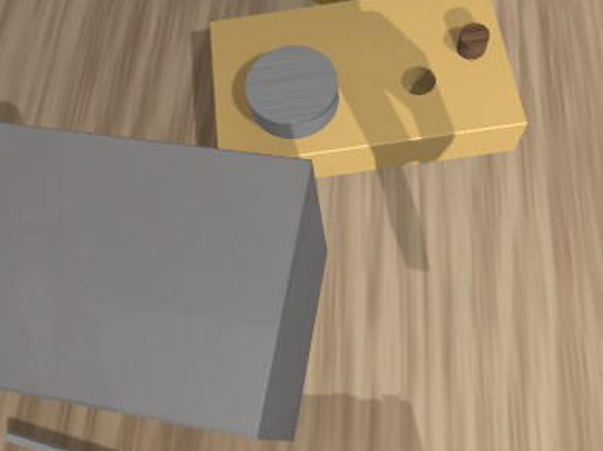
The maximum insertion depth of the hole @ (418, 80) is 1.2 cm.
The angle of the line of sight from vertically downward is 22°.
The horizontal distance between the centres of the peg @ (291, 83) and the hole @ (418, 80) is 4.7 cm.
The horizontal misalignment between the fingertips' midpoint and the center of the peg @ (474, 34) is 16.5 cm.
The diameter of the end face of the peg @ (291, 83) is 3.4 cm.
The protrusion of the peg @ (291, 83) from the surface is 1.1 cm.
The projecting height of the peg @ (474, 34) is 0.8 cm.
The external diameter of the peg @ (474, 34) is 1.1 cm.
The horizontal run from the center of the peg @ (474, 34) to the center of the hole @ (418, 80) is 2.5 cm.
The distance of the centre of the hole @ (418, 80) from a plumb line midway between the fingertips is 14.7 cm.
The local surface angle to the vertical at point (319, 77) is 90°.
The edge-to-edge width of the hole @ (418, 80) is 1.3 cm.
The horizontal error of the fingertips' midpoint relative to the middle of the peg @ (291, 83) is 14.0 cm.
